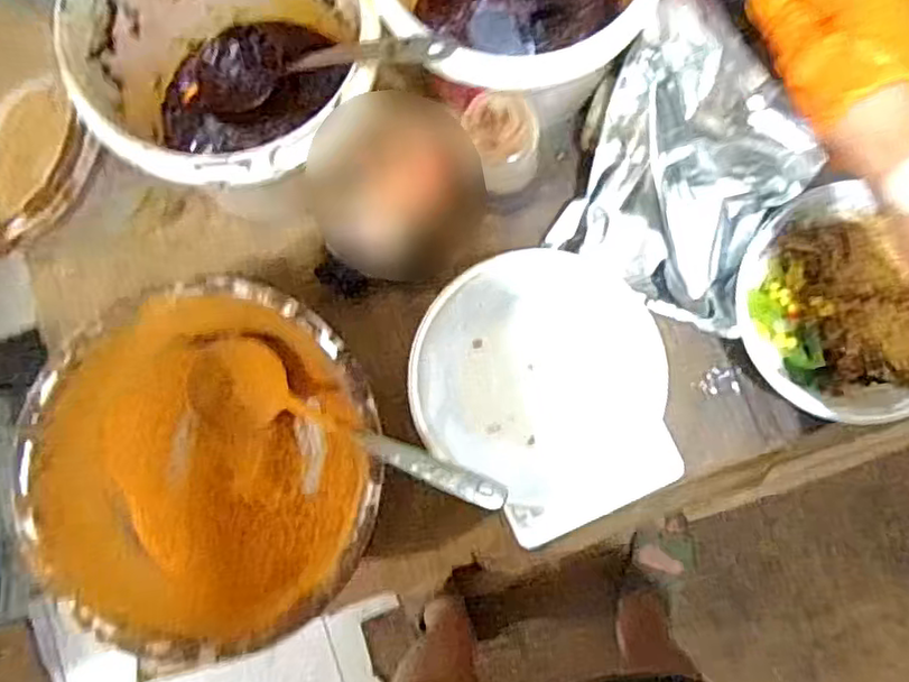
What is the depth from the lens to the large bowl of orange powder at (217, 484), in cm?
52.3
